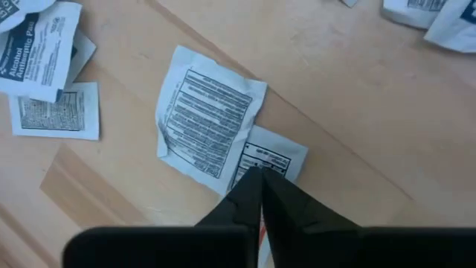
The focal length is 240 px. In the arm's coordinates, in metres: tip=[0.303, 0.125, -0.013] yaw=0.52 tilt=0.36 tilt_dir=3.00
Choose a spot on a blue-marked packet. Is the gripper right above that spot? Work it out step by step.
Blue-marked packet: at (37, 44)
Going straight down, the gripper lands at: (261, 176)
Offset right in the image: about -0.110 m
Offset up in the image: about 0.061 m
Image right, in the arm's axes = (cos(yaw), sin(yaw)) = (cos(0.52), sin(0.52)) = (0.868, 0.497)
Image up, in the arm's axes = (-sin(yaw), cos(yaw)) = (-0.497, 0.868)
Move = offset right * image right + offset up * image up = -0.110 * (0.868, 0.497) + 0.061 * (-0.497, 0.868) = (-0.126, -0.002) m
Target = tip + move = (0.303, 0.125) + (-0.126, -0.002) = (0.177, 0.123) m
Length of the move = sqrt((-0.126)^2 + (-0.002)^2) = 0.126 m
Lined up (within 0.02 m)? 0.126 >= 0.02, so no
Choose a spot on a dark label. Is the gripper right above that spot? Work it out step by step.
Dark label: at (15, 56)
Going straight down, the gripper lands at: (261, 176)
Offset right in the image: about -0.123 m
Offset up in the image: about 0.055 m
Image right, in the arm's axes = (cos(yaw), sin(yaw)) = (cos(0.52), sin(0.52)) = (0.868, 0.497)
Image up, in the arm's axes = (-sin(yaw), cos(yaw)) = (-0.497, 0.868)
Move = offset right * image right + offset up * image up = -0.123 * (0.868, 0.497) + 0.055 * (-0.497, 0.868) = (-0.134, -0.013) m
Target = tip + move = (0.303, 0.125) + (-0.134, -0.013) = (0.169, 0.112) m
Length of the move = sqrt((-0.134)^2 + (-0.013)^2) = 0.135 m
Lined up (within 0.02 m)? 0.135 >= 0.02, so no
